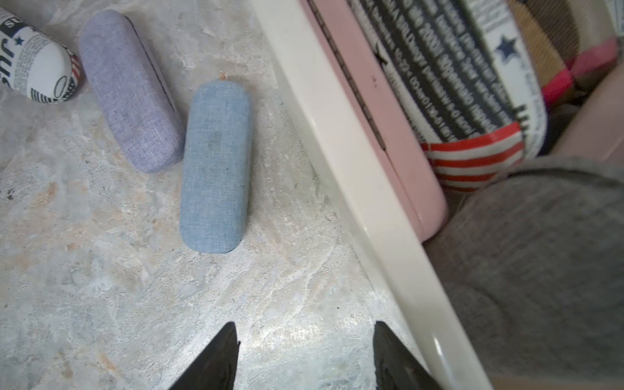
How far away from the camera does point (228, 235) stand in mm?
208

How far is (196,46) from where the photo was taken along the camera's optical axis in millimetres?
253

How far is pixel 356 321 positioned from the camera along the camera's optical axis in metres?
0.237

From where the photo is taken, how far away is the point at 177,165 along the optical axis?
0.245m

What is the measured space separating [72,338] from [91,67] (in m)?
0.266

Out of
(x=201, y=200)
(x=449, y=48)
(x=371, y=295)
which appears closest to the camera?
(x=449, y=48)

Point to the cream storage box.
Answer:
(338, 135)

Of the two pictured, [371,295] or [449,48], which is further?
[371,295]

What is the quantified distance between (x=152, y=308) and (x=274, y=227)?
0.510 feet

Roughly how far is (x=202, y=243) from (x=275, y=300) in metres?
0.095

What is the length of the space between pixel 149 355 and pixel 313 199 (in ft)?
0.775

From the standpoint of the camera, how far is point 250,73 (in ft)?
0.821

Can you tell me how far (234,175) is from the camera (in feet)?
0.684

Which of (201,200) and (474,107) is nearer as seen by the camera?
(474,107)

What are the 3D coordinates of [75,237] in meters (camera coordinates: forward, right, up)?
(0.241, -0.250, -0.031)

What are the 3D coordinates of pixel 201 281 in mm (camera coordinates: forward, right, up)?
(239, -110, -76)

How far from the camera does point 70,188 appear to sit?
0.799 feet

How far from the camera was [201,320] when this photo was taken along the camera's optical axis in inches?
9.33
